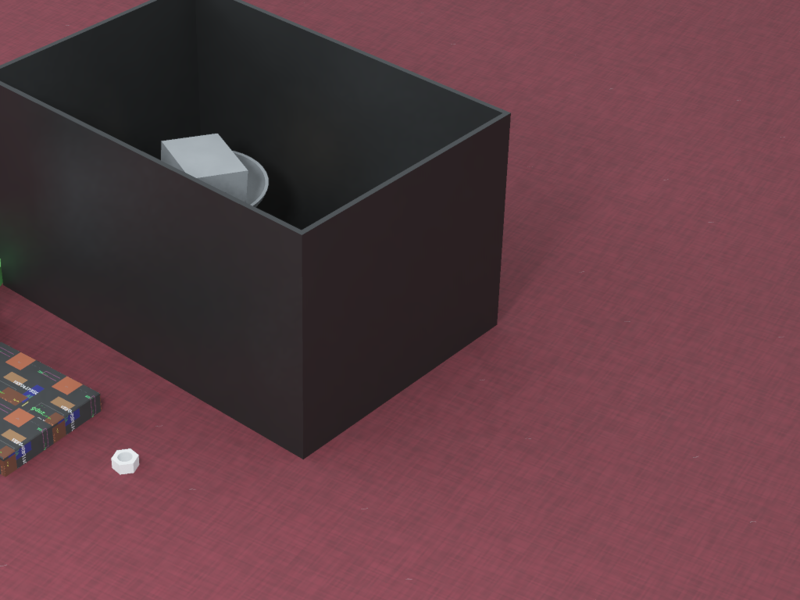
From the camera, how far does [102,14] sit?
2226mm

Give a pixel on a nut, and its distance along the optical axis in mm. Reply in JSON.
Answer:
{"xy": [125, 461], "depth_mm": 1551}

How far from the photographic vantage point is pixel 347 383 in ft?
5.138

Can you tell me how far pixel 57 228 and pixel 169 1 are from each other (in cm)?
26.3

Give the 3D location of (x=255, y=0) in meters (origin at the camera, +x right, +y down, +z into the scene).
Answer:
(-0.173, -0.360, 2.267)

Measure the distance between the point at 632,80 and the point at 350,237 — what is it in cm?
73.2

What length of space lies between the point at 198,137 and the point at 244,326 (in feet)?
0.809

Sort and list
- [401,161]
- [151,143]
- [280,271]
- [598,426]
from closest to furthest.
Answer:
[280,271] → [598,426] → [401,161] → [151,143]

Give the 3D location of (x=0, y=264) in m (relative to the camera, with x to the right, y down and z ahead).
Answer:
(-0.371, -0.033, 1.752)

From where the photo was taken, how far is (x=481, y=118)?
1618 millimetres

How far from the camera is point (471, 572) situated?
57.17 inches

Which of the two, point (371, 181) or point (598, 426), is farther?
point (371, 181)

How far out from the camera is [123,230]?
158.8 centimetres

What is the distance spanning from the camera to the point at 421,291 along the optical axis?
5.248 ft

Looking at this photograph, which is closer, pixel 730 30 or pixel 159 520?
pixel 159 520

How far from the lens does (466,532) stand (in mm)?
1490

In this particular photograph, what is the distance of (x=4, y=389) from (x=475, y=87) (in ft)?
2.384

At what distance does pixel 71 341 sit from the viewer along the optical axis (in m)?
1.687
